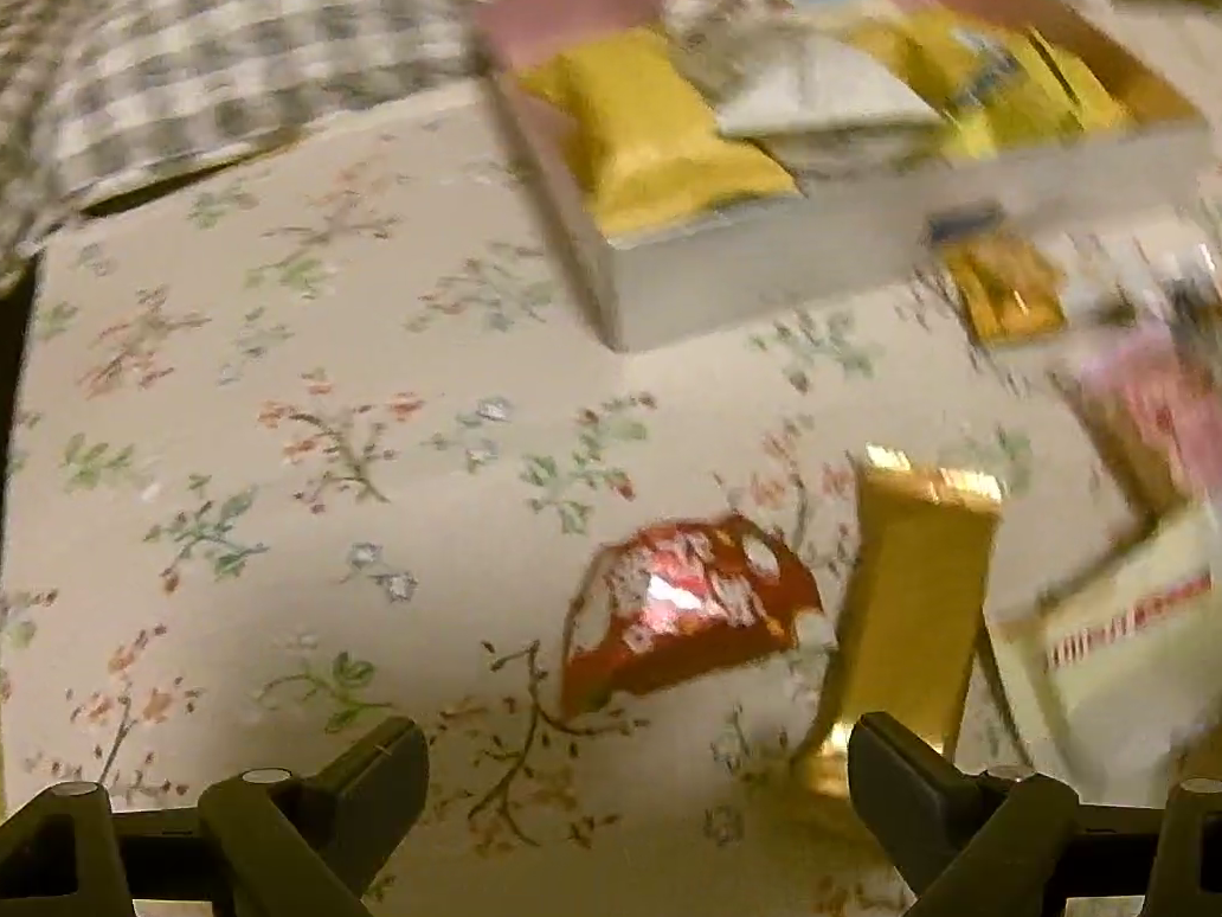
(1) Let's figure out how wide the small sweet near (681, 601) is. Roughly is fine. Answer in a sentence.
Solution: The physical width of the small sweet near (681, 601) comes out to 37 mm.
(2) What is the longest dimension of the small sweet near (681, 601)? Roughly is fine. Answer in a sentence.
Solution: End to end, the small sweet near (681, 601) spans about 63 mm.
